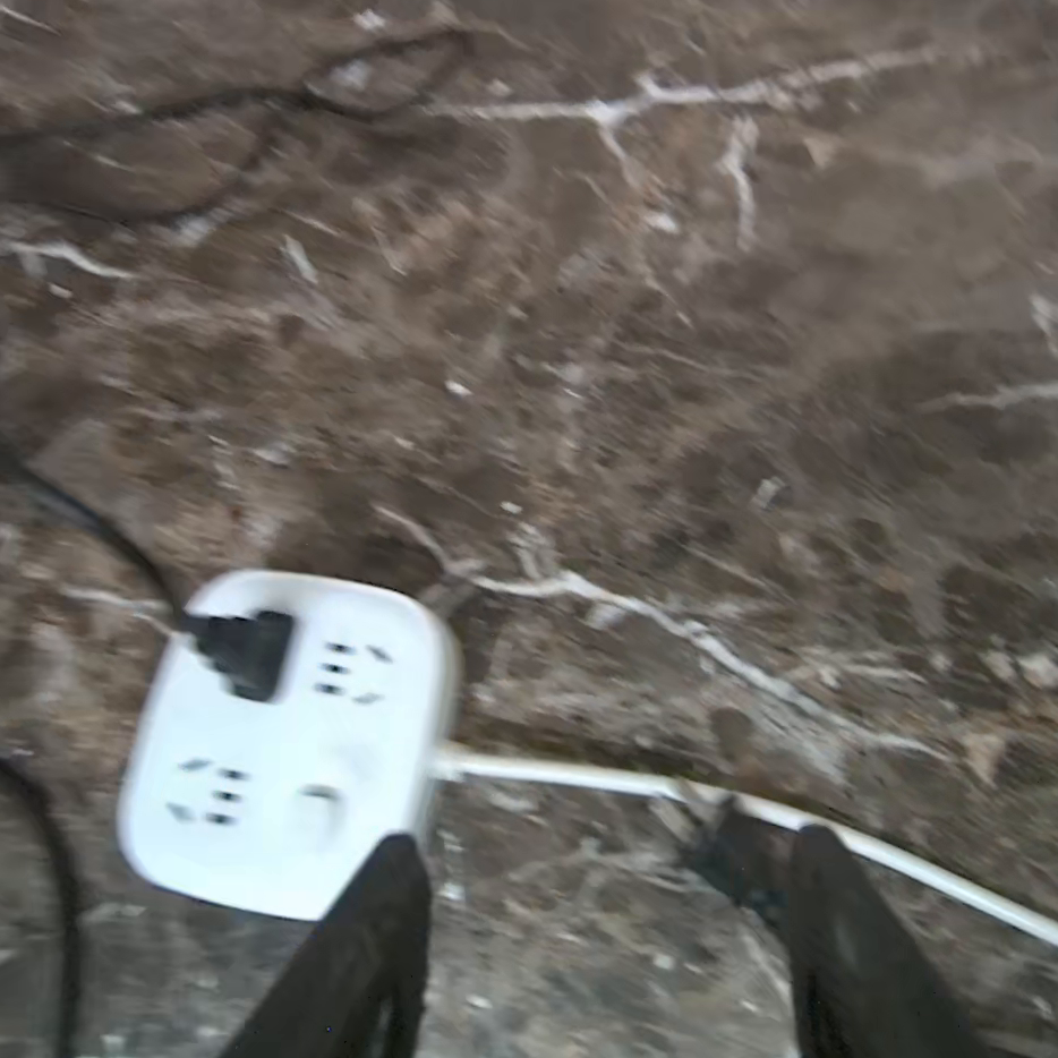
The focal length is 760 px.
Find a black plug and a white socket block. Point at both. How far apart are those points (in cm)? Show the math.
Black plug: pixel (240, 640), depth: about 25.9 cm
White socket block: pixel (263, 792), depth: about 24.7 cm
Gap in the image plane: about 4.5 cm
Depth gap = 25.9 - 24.7 = 1.2 cm
Total distance = sqrt(gap in the image plane^2 + depth gap^2) = sqrt(4.5^2 + 1.2^2) = 4.7 cm
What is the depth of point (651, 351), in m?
0.325
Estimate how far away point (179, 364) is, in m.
0.344
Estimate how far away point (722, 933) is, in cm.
24.7
